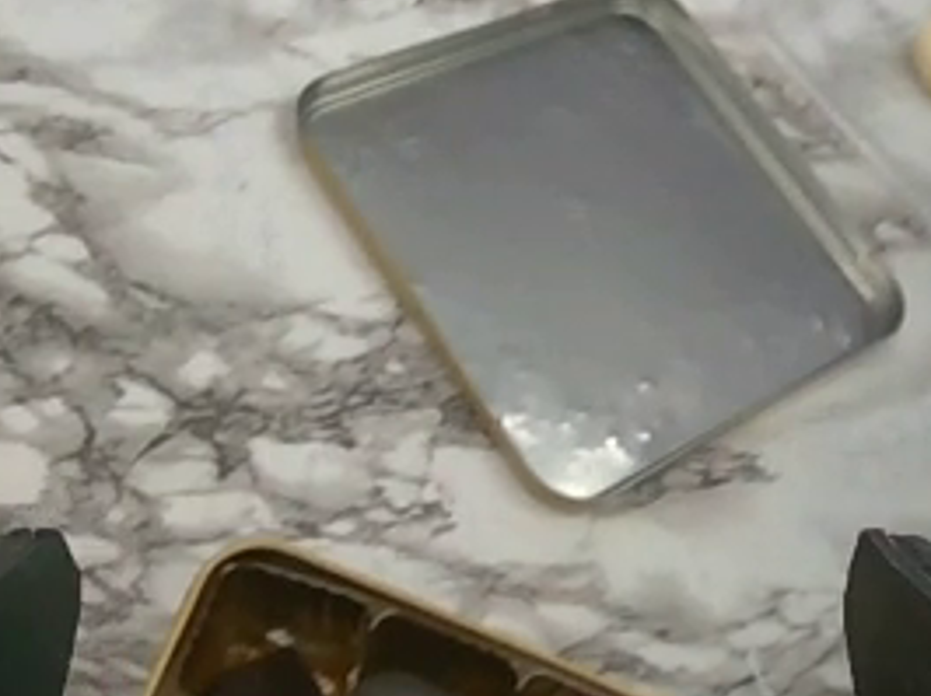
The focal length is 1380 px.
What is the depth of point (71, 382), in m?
0.427
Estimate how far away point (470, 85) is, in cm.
53.1
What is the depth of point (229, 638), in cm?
37.0
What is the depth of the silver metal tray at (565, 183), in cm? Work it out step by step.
Physical size ≈ 18.7 cm
Opposite edges: (472, 28), (735, 421)
Apparent size = √((735 − 472)² + (421 − 28)²) = 473 px
Depth = focal length × physical size ÷ apparent size = 1380 × 18.7 ÷ 473 = 54.6 cm
